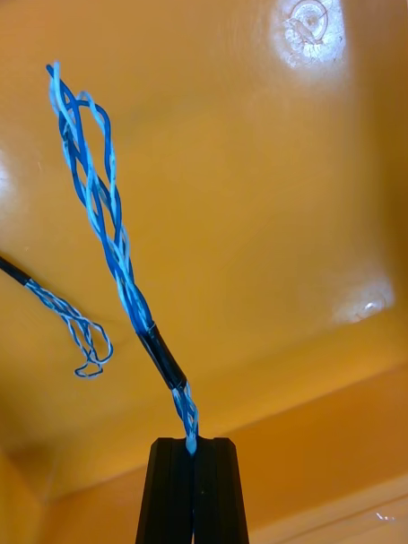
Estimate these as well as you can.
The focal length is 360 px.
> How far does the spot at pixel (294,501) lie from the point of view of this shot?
191 mm
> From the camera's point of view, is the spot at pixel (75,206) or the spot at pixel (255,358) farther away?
The spot at pixel (255,358)
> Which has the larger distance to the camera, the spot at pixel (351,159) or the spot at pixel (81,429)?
The spot at pixel (81,429)
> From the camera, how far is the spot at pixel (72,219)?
179 mm
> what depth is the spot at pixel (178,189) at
181 mm
